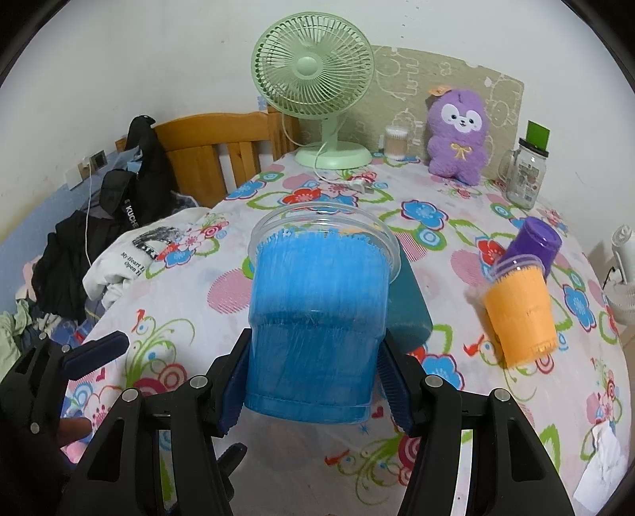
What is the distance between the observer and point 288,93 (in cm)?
34.1

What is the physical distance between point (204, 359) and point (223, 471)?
0.394ft

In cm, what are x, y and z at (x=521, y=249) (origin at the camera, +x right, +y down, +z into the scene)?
(21.6, -2.4, 18.8)

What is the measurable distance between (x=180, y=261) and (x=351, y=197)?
265mm

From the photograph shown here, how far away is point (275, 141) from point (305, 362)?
2.101 ft

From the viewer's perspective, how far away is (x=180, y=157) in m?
0.730

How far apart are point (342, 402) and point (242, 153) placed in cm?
74.3

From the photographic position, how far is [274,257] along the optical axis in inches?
3.72

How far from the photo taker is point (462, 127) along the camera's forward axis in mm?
364

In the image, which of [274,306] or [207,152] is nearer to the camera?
[274,306]

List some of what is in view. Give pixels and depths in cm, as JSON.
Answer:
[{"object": "blue cup", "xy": [317, 329], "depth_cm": 8.0}, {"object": "floral counter", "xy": [222, 289], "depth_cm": 24.2}, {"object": "orange cup", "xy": [521, 313], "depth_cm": 13.9}]

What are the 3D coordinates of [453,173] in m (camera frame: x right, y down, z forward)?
(0.290, -0.205, 0.424)

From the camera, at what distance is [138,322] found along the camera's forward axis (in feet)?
0.686

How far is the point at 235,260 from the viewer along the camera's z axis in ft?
0.897

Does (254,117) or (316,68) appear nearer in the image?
(316,68)

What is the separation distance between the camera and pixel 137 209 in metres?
0.667

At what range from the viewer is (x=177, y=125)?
634 millimetres
